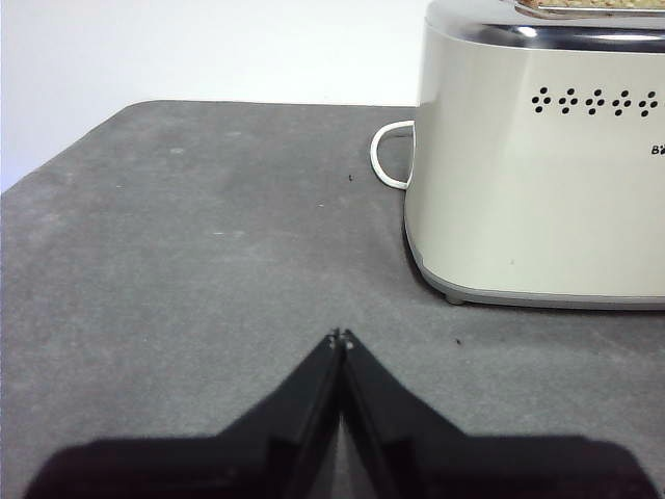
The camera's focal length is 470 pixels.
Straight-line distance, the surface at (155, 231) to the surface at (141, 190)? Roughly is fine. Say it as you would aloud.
Eight centimetres.

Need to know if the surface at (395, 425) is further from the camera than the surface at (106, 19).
No.

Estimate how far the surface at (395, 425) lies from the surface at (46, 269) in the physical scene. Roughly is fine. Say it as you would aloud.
Thirty-five centimetres.

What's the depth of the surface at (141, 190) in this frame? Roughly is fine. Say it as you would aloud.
Forty-five centimetres.

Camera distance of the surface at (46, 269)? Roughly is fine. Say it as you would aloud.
Thirty-five centimetres.

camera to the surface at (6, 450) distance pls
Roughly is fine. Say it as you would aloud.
Twenty-three centimetres.

